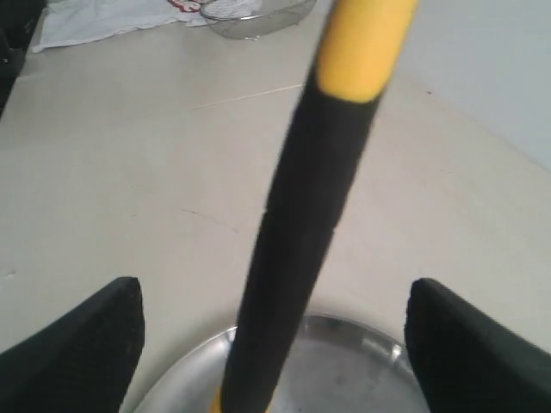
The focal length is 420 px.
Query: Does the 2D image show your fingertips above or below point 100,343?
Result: above
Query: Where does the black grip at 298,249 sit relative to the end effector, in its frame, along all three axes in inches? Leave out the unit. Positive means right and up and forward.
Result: 0.2, 1.3, -1.2
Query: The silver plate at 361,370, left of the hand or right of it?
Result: right
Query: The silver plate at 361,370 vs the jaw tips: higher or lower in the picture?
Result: lower
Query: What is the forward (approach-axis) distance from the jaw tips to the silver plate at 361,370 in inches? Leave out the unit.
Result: 7.0
